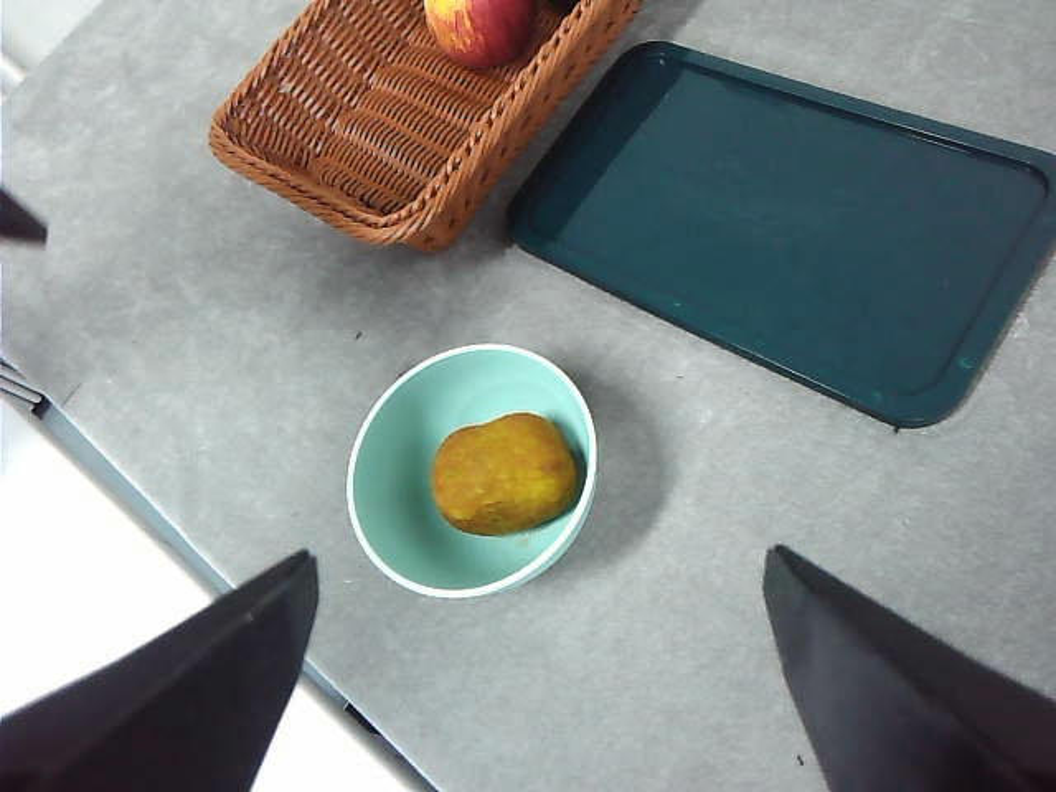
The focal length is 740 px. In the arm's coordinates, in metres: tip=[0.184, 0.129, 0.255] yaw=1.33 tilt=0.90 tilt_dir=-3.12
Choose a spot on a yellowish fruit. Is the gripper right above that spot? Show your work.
Yellowish fruit: at (507, 476)
Where the gripper would land: (708, 709)
Gap right in the image ~ -0.075 m
Gap up in the image ~ 0.095 m
Image right, in the arm's axes = (cos(yaw), sin(yaw)) = (cos(1.33), sin(1.33)) = (0.238, 0.971)
Image up, in the arm's axes = (-sin(yaw), cos(yaw)) = (-0.971, 0.238)
Move = gap right * image right + gap up * image up = -0.075 * (0.238, 0.971) + 0.095 * (-0.971, 0.238) = (-0.110, -0.050) m
Goal = tip + move = (0.184, 0.129) + (-0.110, -0.050) = (0.074, 0.079) m
Distance to move = sqrt((-0.110)**2 + (-0.050)**2) = 0.121 m
Lined up (within 0.02 m)? 0.121 >= 0.02, so no
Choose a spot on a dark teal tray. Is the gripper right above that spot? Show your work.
Dark teal tray: at (791, 223)
Where the gripper would land: (708, 709)
Gap right in the image ~ 0.070 m
Gap up in the image ~ 0.235 m
Image right, in the arm's axes = (cos(yaw), sin(yaw)) = (cos(1.33), sin(1.33)) = (0.238, 0.971)
Image up, in the arm's axes = (-sin(yaw), cos(yaw)) = (-0.971, 0.238)
Move = gap right * image right + gap up * image up = 0.070 * (0.238, 0.971) + 0.235 * (-0.971, 0.238) = (-0.212, 0.124) m
Goal = tip + move = (0.184, 0.129) + (-0.212, 0.124) = (-0.028, 0.253) m
Distance to move = sqrt((-0.212)**2 + 0.124**2) = 0.246 m
Lined up (within 0.02 m)? 0.246 >= 0.02, so no
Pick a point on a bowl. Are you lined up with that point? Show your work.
Bowl: at (381, 523)
Where the gripper would land: (708, 709)
Gap right in the image ~ -0.145 m
Gap up in the image ~ 0.084 m
Image right, in the arm's axes = (cos(yaw), sin(yaw)) = (cos(1.33), sin(1.33)) = (0.238, 0.971)
Image up, in the arm's axes = (-sin(yaw), cos(yaw)) = (-0.971, 0.238)
Move = gap right * image right + gap up * image up = -0.145 * (0.238, 0.971) + 0.084 * (-0.971, 0.238) = (-0.116, -0.121) m
Goal = tip + move = (0.184, 0.129) + (-0.116, -0.121) = (0.068, 0.008) m
Distance to move = sqrt((-0.116)**2 + (-0.121)**2) = 0.168 m
Lined up (within 0.02 m)? 0.168 >= 0.02, so no
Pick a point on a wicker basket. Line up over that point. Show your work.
Wicker basket: at (396, 132)
Where the gripper would land: (708, 709)
Gap right in the image ~ -0.165 m
Gap up in the image ~ 0.357 m
Image right, in the arm's axes = (cos(yaw), sin(yaw)) = (cos(1.33), sin(1.33)) = (0.238, 0.971)
Image up, in the arm's axes = (-sin(yaw), cos(yaw)) = (-0.971, 0.238)
Move = gap right * image right + gap up * image up = -0.165 * (0.238, 0.971) + 0.357 * (-0.971, 0.238) = (-0.386, -0.075) m
Goal = tip + move = (0.184, 0.129) + (-0.386, -0.075) = (-0.202, 0.054) m
Distance to move = sqrt((-0.386)**2 + (-0.075)**2) = 0.393 m
Lined up before the move (within 0.02 m)? 0.393 >= 0.02, so no
